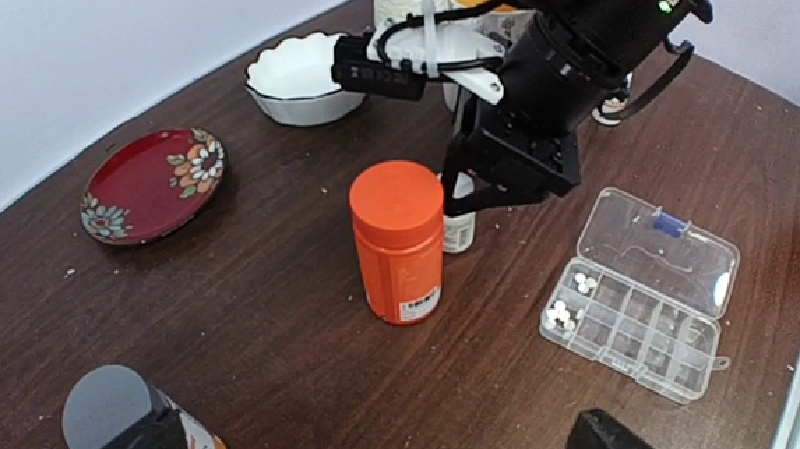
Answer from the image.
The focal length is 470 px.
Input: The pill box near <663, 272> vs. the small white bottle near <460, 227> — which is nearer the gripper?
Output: small white bottle
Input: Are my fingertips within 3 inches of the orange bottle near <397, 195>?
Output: Nope
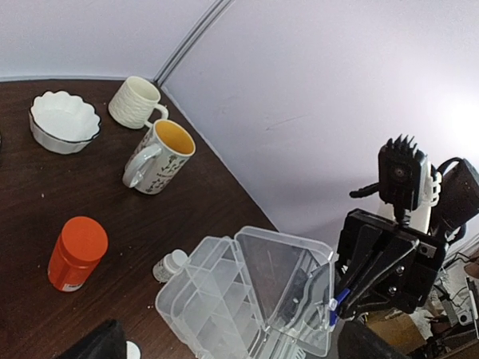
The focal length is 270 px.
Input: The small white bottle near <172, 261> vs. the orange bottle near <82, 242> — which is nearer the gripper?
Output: orange bottle
